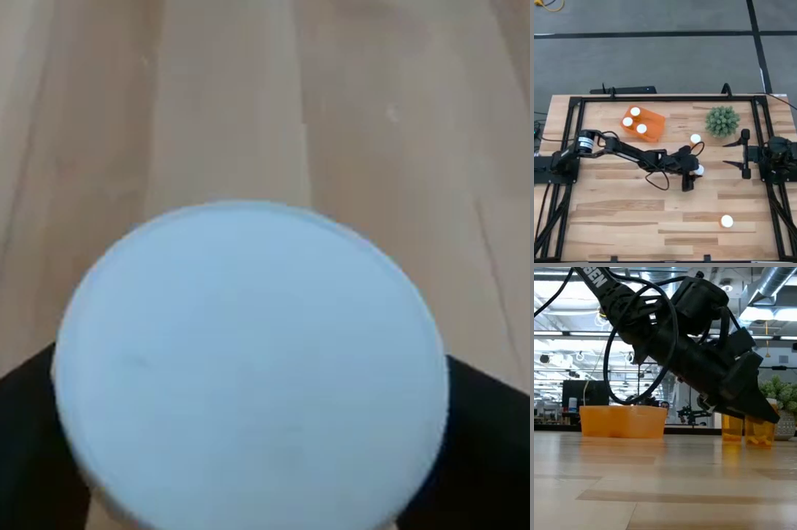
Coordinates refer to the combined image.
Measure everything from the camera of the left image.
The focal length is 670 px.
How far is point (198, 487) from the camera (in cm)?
6.9
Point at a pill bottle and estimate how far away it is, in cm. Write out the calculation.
Pixel: (246, 382)
Edges: (60, 325), (441, 437)
Size in the image = √((441 - 60)² + (437 - 325)²) = 397 px
Real size ≈ 4.4 cm
Distance = focal length · real size / size in the image = 670 · 4.4 / 397 = 7.4 cm
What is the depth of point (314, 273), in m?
0.08
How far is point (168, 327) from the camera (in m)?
0.08
